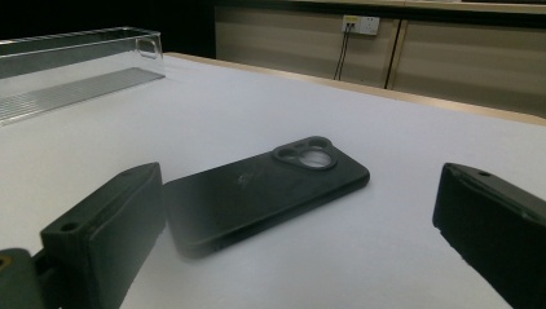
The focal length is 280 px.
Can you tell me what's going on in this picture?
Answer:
A black phone or phone case lies on a white table between two dark gripper fingers, with a clear container behind it to the left and a wall with a socket in the background.
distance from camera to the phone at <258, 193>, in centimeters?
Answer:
21.9 cm
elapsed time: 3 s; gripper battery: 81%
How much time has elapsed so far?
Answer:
So far, 3 seconds have elapsed.
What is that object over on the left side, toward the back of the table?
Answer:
It is a clear, see-through plastic container.
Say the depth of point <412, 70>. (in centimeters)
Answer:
142.1 cm
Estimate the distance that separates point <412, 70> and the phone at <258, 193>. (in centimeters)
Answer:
147.3 cm
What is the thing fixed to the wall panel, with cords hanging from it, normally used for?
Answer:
It is normally used to plug in electrical devices or cables.
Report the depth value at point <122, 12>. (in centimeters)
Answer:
101.6 cm
